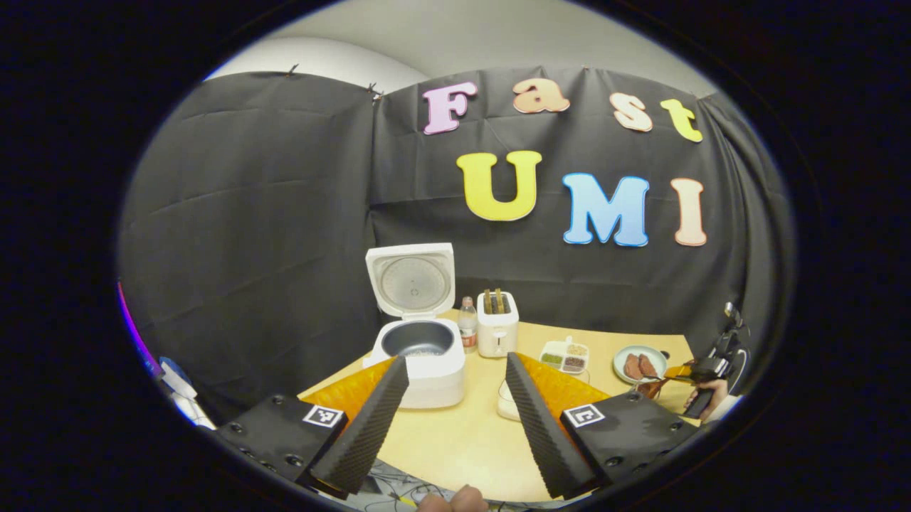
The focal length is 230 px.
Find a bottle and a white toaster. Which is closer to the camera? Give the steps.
Bottle: at (466, 322), depth ≈ 74.1 cm
White toaster: at (498, 326), depth ≈ 67.3 cm
Compare the depths: 67.3 < 74.1
Closer: white toaster
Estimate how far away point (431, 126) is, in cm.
100.4
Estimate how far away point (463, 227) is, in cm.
103.3
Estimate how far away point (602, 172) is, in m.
0.717
